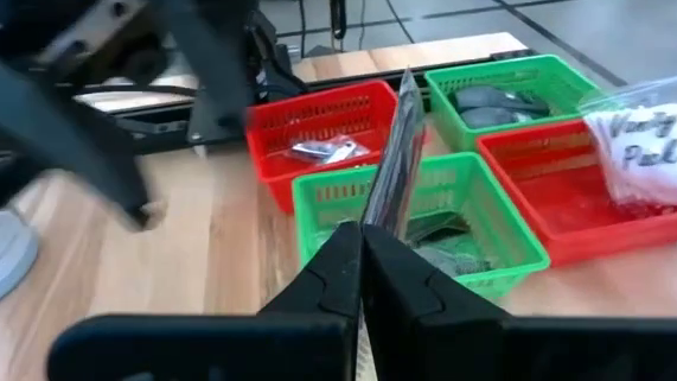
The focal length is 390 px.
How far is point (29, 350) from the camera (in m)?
0.28
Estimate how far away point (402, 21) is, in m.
2.87
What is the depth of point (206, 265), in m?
0.32
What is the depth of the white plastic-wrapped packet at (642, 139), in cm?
30.9
